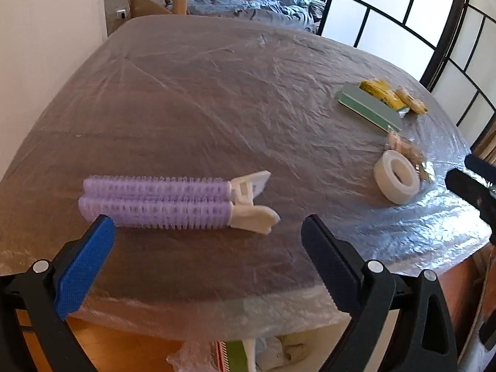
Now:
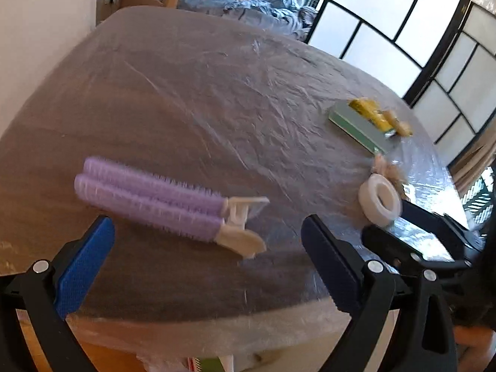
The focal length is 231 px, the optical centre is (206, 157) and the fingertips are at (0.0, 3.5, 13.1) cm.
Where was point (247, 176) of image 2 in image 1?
[255, 158]
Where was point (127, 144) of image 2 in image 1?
[137, 138]
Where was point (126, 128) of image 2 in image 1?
[136, 123]
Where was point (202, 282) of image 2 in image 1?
[210, 262]
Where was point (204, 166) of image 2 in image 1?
[211, 152]
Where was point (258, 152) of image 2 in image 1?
[265, 136]
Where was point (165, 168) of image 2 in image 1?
[173, 158]
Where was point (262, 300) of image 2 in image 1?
[272, 280]
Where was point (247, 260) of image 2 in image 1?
[258, 237]
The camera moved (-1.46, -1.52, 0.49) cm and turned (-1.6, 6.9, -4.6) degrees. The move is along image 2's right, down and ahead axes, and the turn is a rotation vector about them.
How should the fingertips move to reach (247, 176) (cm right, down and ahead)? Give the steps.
Match in image 1: (255, 158)
Lens distortion: small
Without the rotation = (255, 158) rotated by (1.6, -6.9, 4.6) degrees = (227, 154)
Parallax in y = 154 − 176 = -22 px
Pixels from centre = 154 − 157 = -3 px
Depth = (focal length × move down − pixels from centre × move ahead) / parallax = (231 × (-1.52) − (-3) × 0.49) / (-22) = (-351.12 − (-1.47)) / (-22) = -349.65 / (-22) = 15.9 cm
Right of the camera = (x − centre x) × depth / focal length = (247 − 206) × 15.9 / 231 = 2.8 cm
Down from the camera = (y − centre y) × depth / focal length = (176 − 157) × 15.9 / 231 = 1.3 cm
Offset = (right, down, depth) − fingertips = (2.8, 1.3, 15.9) − (0.0, 3.5, 13.1) = (2.8, -2.2, 2.8) cm
Between the fingers? no
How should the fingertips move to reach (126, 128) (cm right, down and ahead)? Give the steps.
Match in image 1: (136, 123)
Lens distortion: small
Without the rotation = (136, 123) rotated by (1.6, -6.9, 4.6) degrees = (107, 108)
Parallax in y = 108 − 128 = -20 px
Pixels from centre = 108 − 157 = -49 px
Depth = (focal length × move down − pixels from centre × move ahead) / parallax = (231 × (-1.52) − (-49) × 0.49) / (-20) = (-351.12 − (-24.01)) / (-20) = -327.11 / (-20) = 16.4 cm
Right of the camera ≈ -5.9 cm
Down from the camera ≈ -2.2 cm
Offset = (right, down, depth) − fingertips = (-5.9, -2.2, 16.4) − (0.0, 3.5, 13.1) = (-5.9, -5.7, 3.3) cm
Between the fingers? no
